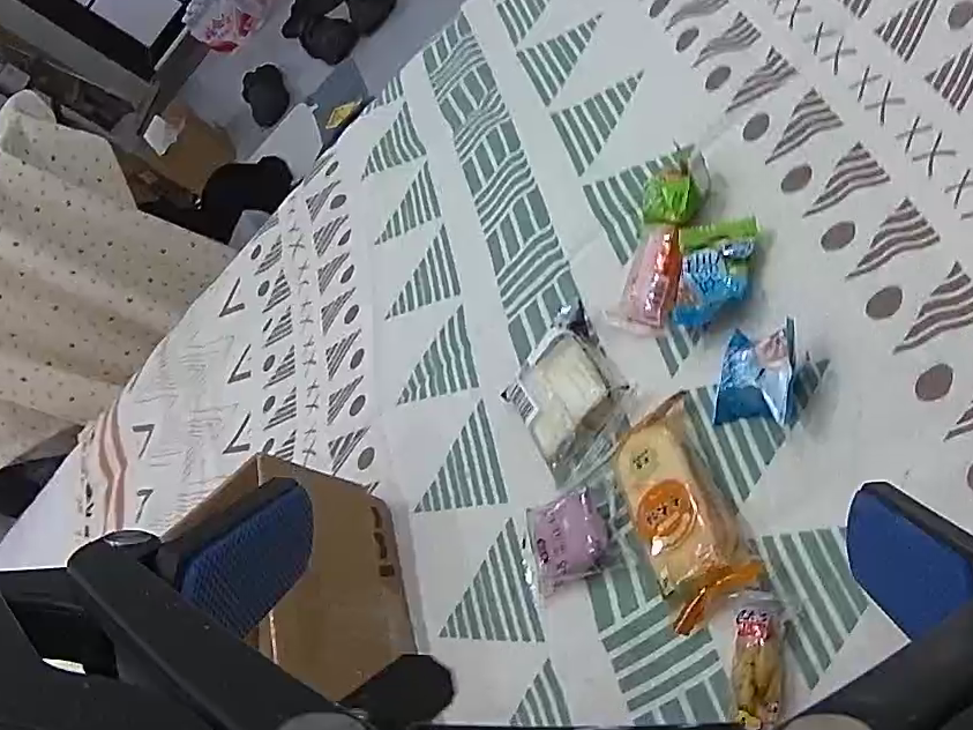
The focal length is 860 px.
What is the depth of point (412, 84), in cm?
71.9
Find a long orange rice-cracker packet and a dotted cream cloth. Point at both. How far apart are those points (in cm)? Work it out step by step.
Long orange rice-cracker packet: pixel (690, 537), depth ≈ 33.9 cm
Dotted cream cloth: pixel (62, 282), depth ≈ 95.1 cm
Gap in the image plane ≈ 70.3 cm
Depth gap = 95.1 − 33.9 = 61.2 cm
Straight-line distance = √(gap in the image plane² + depth gap²) = √(70.3² + 61.2²) = 93.2 cm
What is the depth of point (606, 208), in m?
0.497
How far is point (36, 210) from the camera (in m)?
0.957
